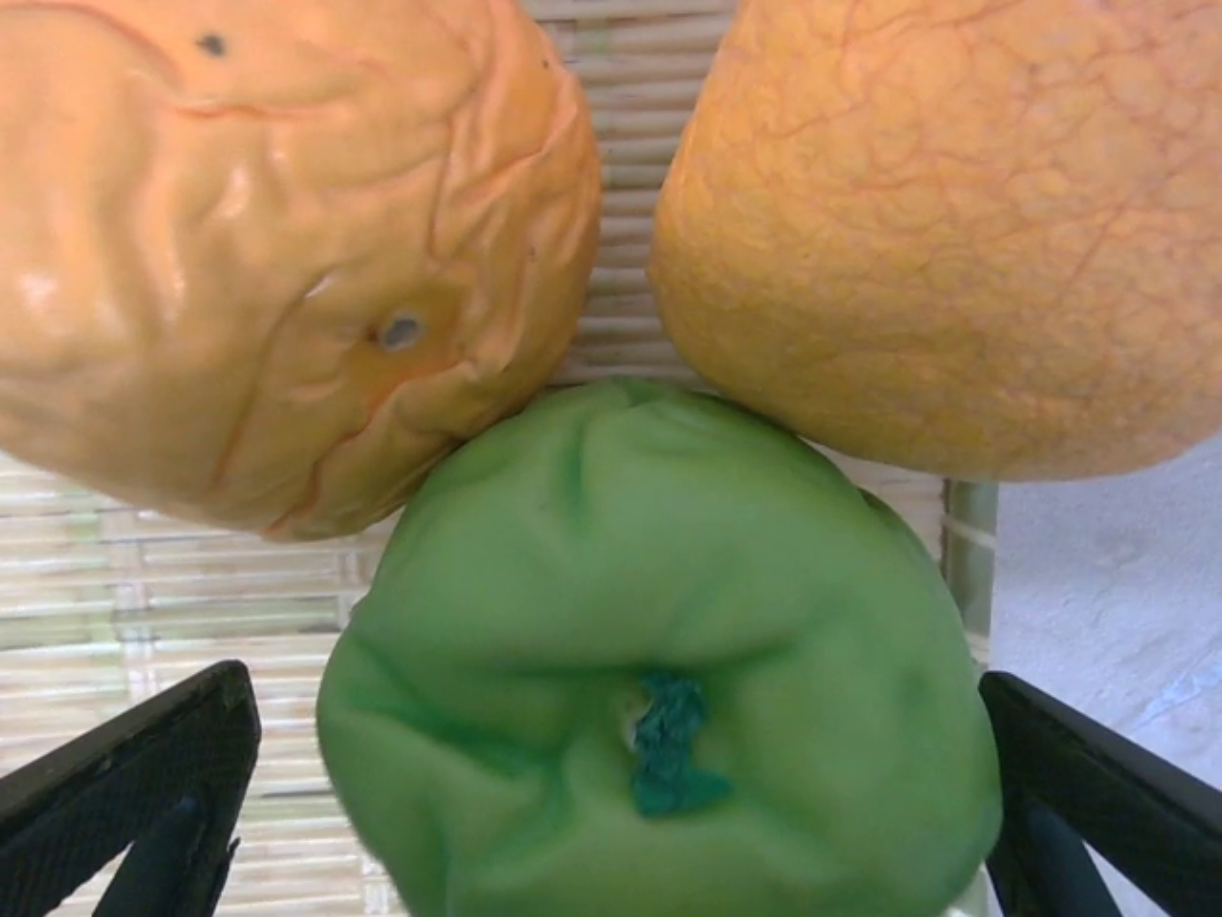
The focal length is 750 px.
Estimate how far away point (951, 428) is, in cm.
6.4
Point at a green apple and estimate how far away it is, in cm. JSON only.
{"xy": [659, 707], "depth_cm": 6.3}
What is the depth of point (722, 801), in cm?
6.2
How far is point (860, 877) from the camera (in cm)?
6.2
